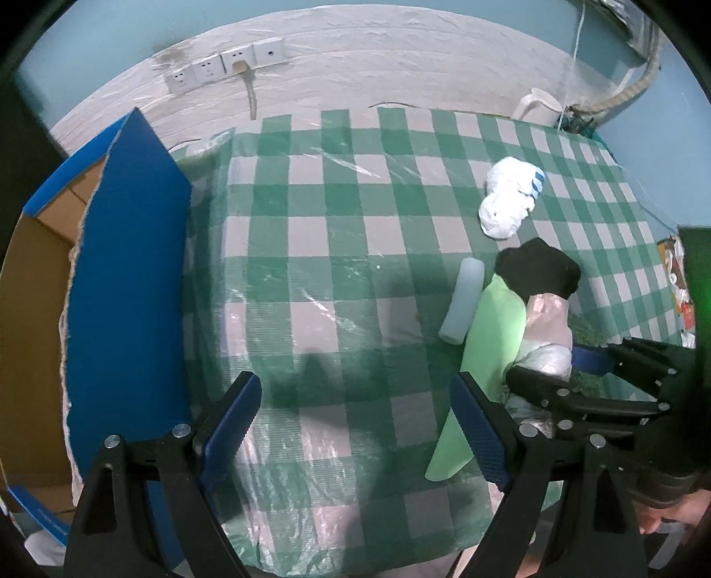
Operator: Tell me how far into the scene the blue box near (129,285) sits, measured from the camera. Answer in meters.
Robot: 0.121 meters
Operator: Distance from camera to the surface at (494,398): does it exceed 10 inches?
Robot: no
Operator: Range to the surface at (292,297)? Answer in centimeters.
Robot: 18.4 centimeters
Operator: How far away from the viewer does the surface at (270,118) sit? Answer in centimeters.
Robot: 22.7 centimeters
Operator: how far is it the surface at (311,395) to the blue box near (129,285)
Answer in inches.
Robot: 5.3 inches
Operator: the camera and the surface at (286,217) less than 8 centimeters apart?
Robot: no
